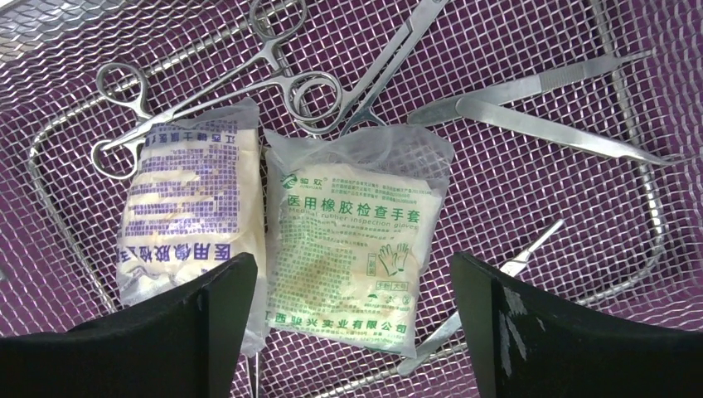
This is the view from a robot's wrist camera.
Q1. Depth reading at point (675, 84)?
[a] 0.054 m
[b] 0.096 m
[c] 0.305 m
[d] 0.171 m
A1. [d]

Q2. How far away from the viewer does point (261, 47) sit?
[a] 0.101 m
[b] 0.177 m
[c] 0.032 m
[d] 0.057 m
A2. [b]

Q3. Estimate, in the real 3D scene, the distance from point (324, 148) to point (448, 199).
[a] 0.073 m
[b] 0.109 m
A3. [a]

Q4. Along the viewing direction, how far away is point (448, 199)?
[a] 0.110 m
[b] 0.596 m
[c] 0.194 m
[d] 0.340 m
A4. [c]

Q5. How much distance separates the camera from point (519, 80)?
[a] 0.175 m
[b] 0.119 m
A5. [a]

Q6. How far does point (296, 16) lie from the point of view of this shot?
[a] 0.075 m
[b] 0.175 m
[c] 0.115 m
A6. [b]

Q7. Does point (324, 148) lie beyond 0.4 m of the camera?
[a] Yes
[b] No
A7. [b]

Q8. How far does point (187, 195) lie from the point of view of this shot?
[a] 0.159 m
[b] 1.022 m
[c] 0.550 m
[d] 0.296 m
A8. [a]

